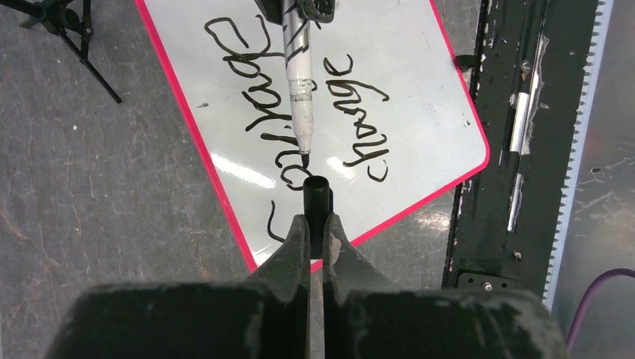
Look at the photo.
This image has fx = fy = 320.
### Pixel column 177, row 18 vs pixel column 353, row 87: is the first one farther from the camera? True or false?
False

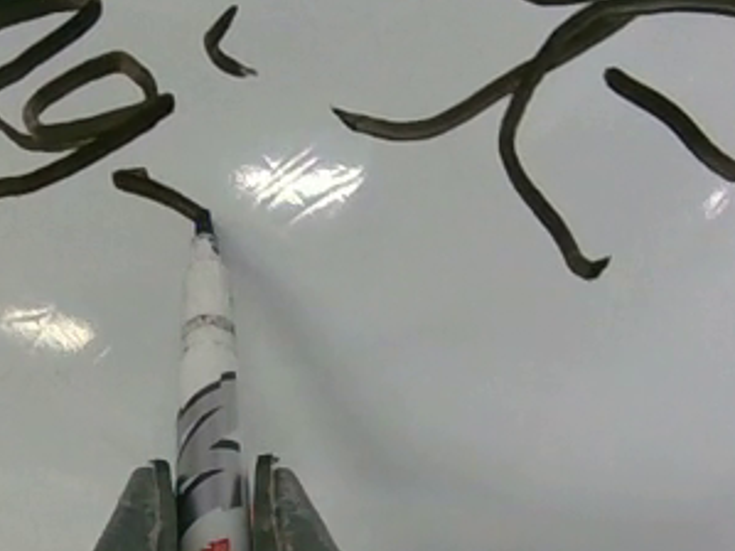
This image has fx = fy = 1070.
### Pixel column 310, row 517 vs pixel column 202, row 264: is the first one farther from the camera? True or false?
False

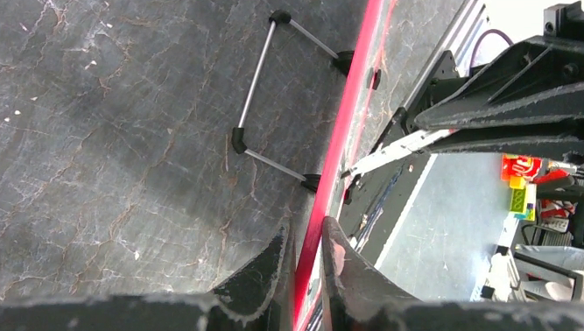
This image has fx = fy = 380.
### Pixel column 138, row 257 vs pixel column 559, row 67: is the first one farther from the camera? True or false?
True

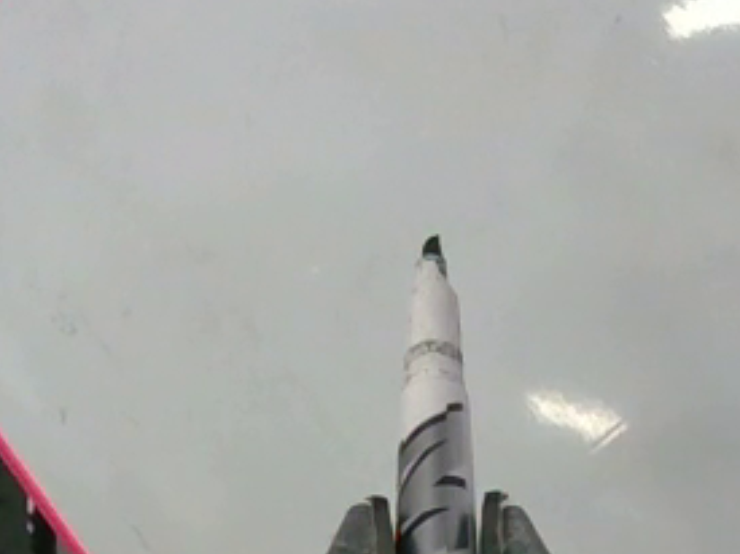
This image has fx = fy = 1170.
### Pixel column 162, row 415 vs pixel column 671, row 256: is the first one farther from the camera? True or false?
True

